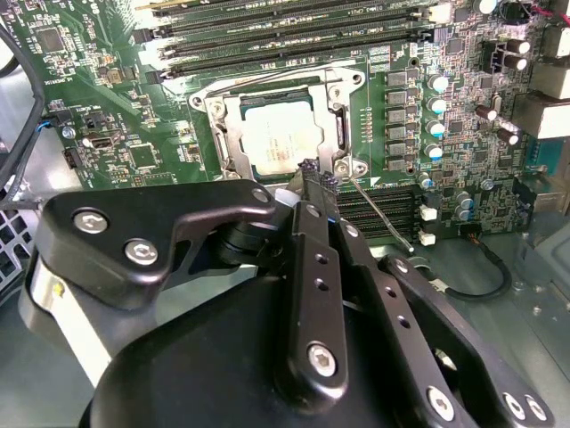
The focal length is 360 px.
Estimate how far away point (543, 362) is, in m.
0.167
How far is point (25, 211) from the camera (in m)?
0.268
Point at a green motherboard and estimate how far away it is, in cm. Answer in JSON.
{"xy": [169, 93], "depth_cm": 20.8}
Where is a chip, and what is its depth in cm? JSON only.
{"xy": [50, 40], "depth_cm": 19.6}
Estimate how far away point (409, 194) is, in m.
0.233
